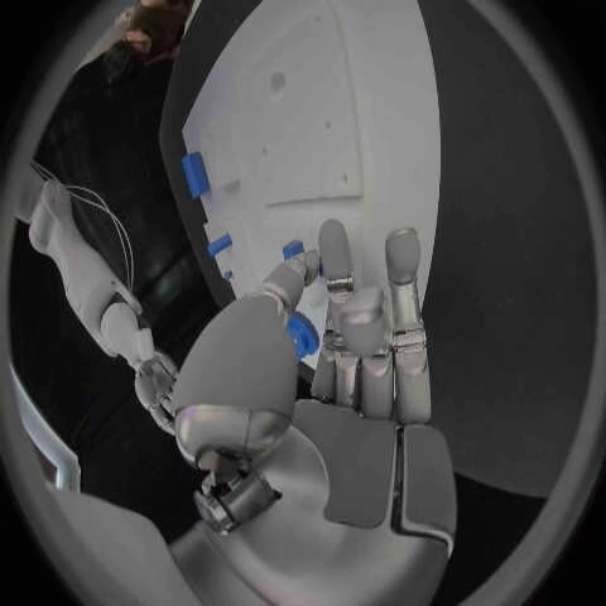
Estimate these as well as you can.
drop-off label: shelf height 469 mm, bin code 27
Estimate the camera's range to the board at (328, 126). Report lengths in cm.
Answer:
8.9 cm.
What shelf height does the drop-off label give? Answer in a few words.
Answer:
469 mm
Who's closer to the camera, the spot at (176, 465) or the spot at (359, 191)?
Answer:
The spot at (359, 191).
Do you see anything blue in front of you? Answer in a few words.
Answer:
Yes, several blue pieces.
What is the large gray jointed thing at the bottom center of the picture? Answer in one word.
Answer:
Hand
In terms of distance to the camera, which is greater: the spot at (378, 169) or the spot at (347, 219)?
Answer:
The spot at (347, 219).
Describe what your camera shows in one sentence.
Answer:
A gray robotic hand reaches over a pale board with blue pieces along its left side, while another robot arm is visible on the left against a dark background.
